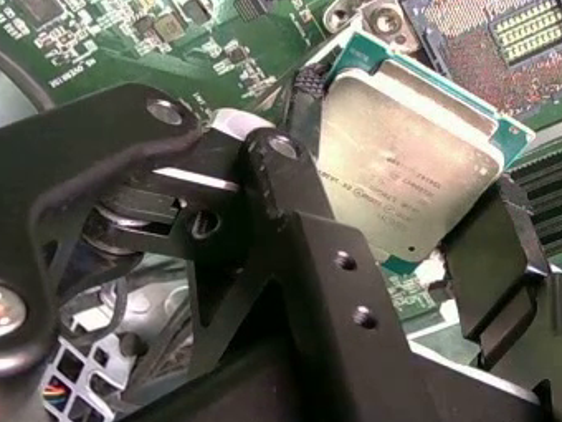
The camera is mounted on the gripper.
The spot at pixel (341, 292) appears at a camera distance of 0.09 meters.
In this image, the depth of the spot at pixel (293, 287) is roughly 0.09 meters.
The depth of the cpu near (409, 151) is 0.15 meters.
In this image, the depth of the spot at pixel (513, 369) is roughly 0.11 meters.
Comparing the spot at pixel (534, 402) with the spot at pixel (486, 50), the nearer to the camera is the spot at pixel (534, 402).
